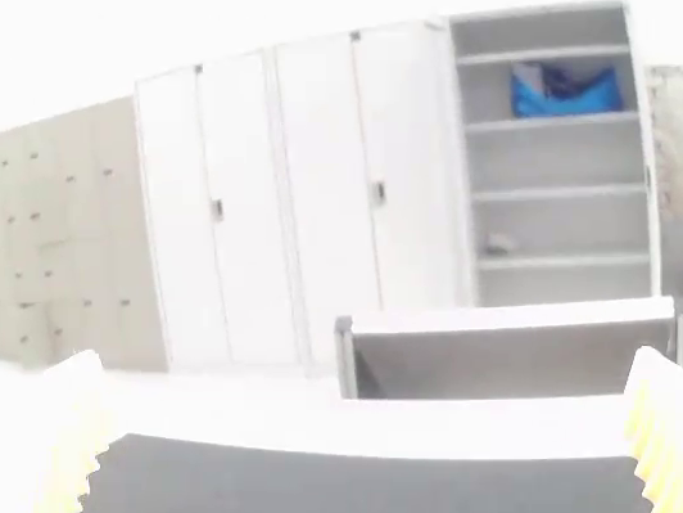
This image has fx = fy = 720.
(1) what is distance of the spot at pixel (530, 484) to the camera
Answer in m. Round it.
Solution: 0.80 m
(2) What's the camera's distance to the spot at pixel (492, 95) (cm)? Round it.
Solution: 388 cm
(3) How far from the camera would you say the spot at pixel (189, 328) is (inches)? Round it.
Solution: 176 in
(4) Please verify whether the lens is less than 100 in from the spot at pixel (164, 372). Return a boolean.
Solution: False
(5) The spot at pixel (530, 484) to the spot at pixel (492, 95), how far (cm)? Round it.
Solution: 335 cm
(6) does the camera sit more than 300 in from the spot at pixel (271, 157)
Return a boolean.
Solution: False
